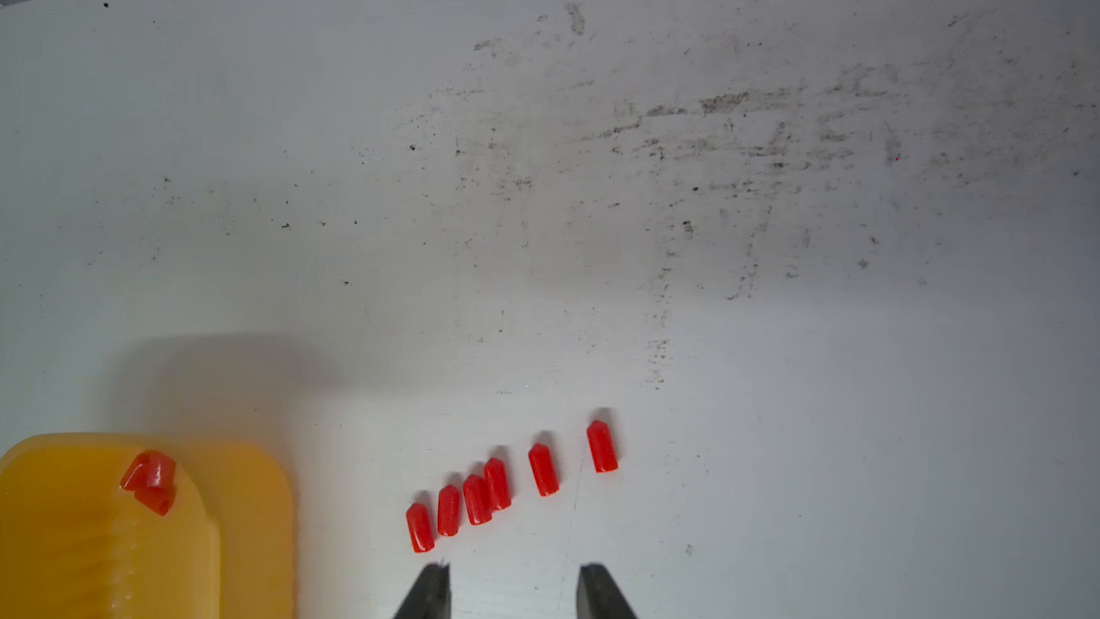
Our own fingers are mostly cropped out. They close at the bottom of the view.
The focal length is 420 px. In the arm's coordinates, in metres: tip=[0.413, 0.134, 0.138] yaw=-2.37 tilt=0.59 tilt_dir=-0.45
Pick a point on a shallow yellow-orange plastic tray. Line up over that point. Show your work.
Shallow yellow-orange plastic tray: pixel (96, 576)
Where the gripper would land: (559, 477)
Error right in the picture: about -0.301 m
Error up in the picture: about -0.074 m
Picture right, in the arm's axes = (cos(yaw), sin(yaw)) = (cos(-2.37), sin(-2.37)) = (-0.717, -0.697)
Picture up, in the arm's axes = (-sin(yaw), cos(yaw)) = (0.697, -0.717)
Move = error right * picture right + error up * picture up = -0.301 * (-0.717, -0.697) + (-0.074) * (0.697, -0.717) = (0.164, 0.263) m
New position = tip + move = (0.413, 0.134) + (0.164, 0.263) = (0.577, 0.397) m
Distance to move = sqrt(0.164^2 + 0.263^2) = 0.310 m
Lined up before the move (within 0.02 m)? 0.310 >= 0.02, so no
